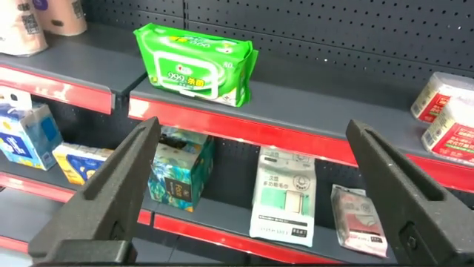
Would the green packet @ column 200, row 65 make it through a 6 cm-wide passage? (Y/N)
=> N
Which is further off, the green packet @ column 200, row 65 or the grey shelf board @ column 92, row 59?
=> grey shelf board
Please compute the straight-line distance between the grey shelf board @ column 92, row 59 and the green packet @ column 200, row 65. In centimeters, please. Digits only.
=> 26.5
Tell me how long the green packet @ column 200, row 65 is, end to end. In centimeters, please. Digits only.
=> 18.2
